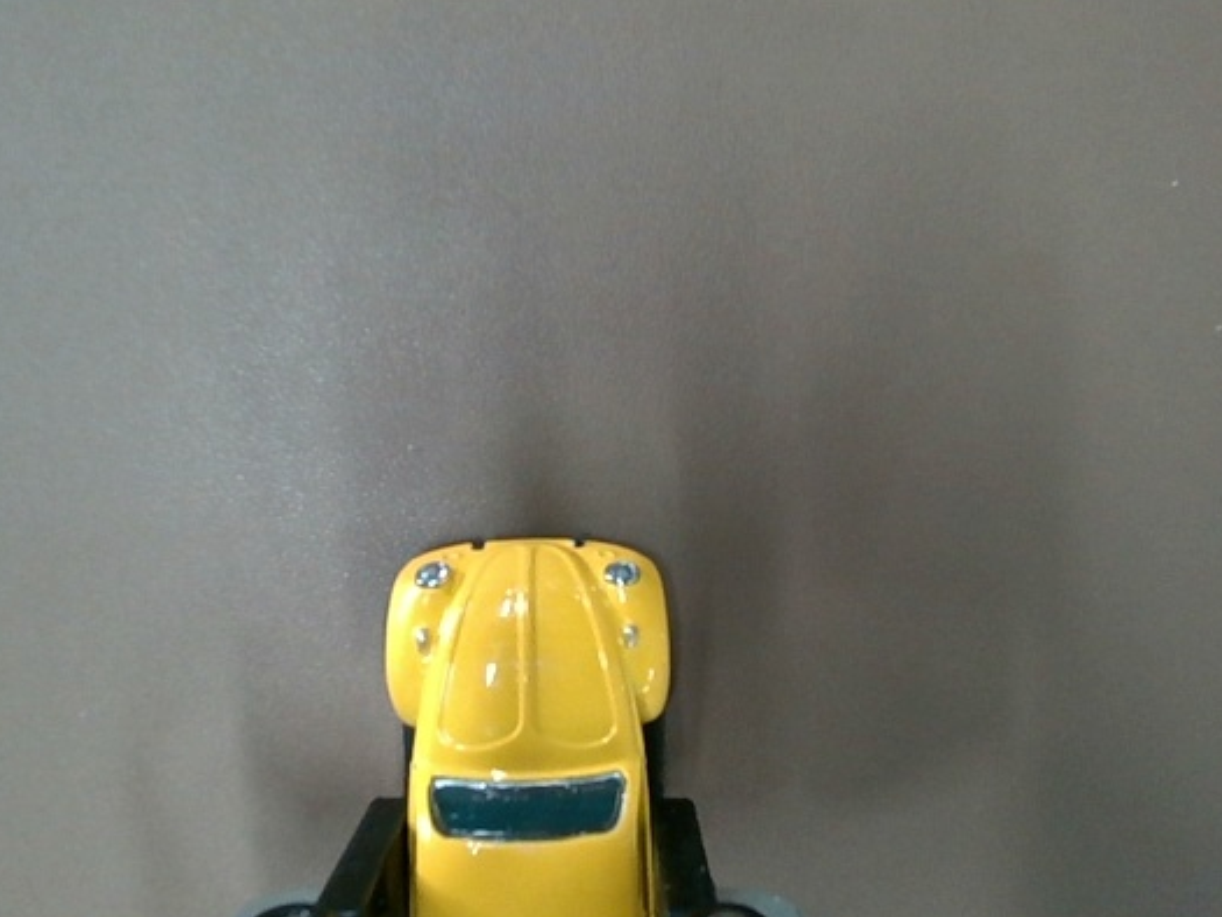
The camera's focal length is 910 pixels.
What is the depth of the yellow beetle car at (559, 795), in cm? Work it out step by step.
Real size ≈ 3.6 cm
Edges: (408, 795), (648, 795)
Apparent size = 648 - 408 = 240 px
Distance from the camera = focal length * real size / apparent size = 910 * 3.6 / 240 = 13.7 cm
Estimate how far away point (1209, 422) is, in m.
0.166
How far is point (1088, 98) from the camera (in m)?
0.162
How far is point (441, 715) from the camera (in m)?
0.138
